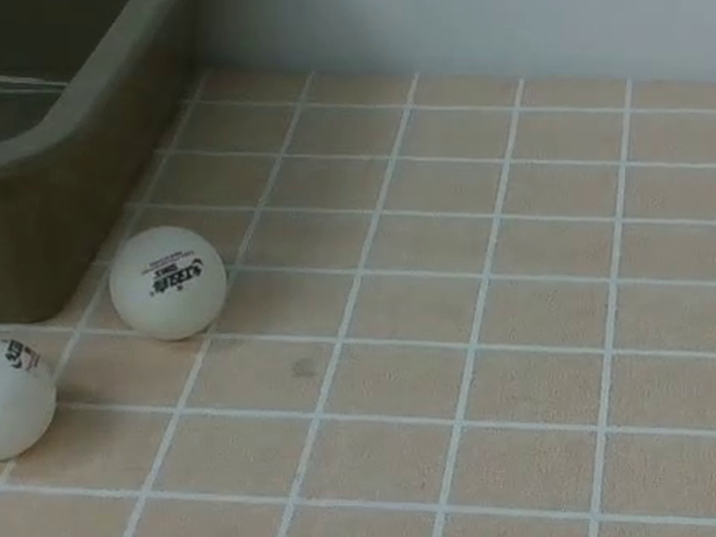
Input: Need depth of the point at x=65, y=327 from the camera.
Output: About 55.7 centimetres.
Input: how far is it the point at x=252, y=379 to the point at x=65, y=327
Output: About 7.8 centimetres.
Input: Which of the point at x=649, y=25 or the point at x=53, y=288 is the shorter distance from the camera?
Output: The point at x=53, y=288.
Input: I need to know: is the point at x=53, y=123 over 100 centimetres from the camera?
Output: No.
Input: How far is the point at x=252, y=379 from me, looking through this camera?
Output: About 52.4 centimetres.
